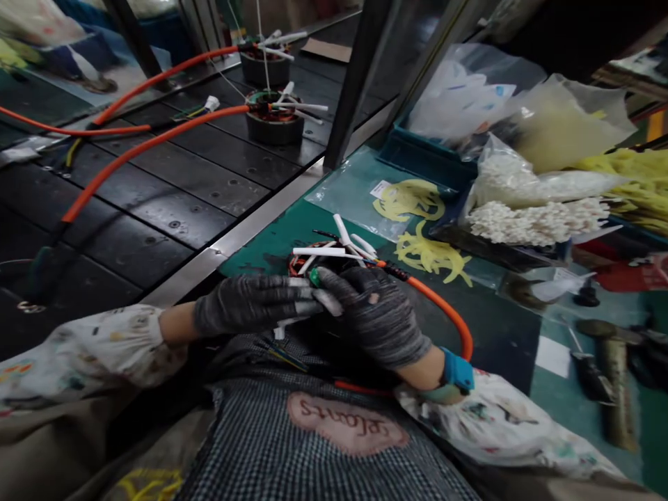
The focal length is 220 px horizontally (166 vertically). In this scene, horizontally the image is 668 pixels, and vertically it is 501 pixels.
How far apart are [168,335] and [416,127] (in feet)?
1.872

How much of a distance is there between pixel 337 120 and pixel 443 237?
12.49 inches

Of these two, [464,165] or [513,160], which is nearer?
[513,160]

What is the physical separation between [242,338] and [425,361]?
0.324 meters

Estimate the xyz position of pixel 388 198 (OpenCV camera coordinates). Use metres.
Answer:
(0.105, -0.137, 0.455)

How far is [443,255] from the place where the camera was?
1.385ft

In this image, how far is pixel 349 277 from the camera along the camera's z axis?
0.234 metres

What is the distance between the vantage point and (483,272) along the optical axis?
43.1cm

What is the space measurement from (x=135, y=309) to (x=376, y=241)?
373 millimetres

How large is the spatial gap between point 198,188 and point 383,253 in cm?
37.3

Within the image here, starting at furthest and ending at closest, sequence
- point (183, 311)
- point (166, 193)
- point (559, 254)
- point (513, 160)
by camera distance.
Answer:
1. point (559, 254)
2. point (166, 193)
3. point (513, 160)
4. point (183, 311)

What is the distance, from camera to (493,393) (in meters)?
0.235

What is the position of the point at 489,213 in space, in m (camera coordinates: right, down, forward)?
(0.204, -0.066, 0.322)

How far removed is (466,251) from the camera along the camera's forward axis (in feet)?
1.412

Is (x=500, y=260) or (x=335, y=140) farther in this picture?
(x=500, y=260)

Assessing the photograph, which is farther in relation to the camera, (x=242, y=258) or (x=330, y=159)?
(x=330, y=159)

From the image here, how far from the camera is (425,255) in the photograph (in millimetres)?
413

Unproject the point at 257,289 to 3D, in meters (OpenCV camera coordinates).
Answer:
(-0.079, 0.054, 0.215)

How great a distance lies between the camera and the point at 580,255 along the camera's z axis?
0.482 m

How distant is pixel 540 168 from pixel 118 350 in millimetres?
638

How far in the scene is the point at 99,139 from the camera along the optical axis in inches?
14.78

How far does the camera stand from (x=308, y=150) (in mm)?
563

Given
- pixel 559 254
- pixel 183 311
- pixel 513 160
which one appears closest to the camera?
pixel 183 311
